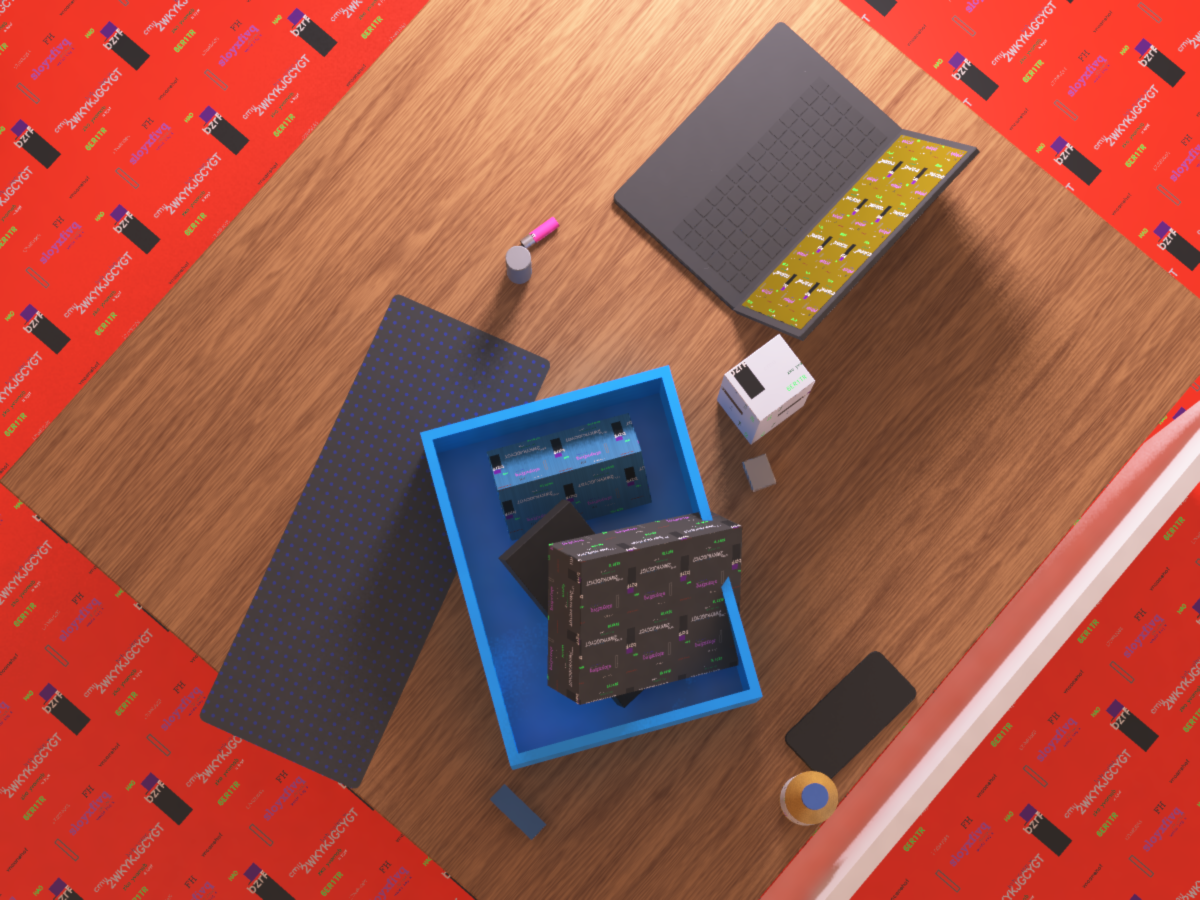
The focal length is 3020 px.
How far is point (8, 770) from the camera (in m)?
4.394
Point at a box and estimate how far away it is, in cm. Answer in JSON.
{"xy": [571, 473], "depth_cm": 351.5}
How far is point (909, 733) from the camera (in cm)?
420.1
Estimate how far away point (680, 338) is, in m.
3.650
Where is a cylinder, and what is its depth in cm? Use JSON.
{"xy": [518, 264], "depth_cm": 357.8}
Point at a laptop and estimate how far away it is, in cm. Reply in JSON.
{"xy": [787, 185], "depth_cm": 366.4}
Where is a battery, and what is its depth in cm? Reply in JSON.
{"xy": [539, 233], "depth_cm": 365.3}
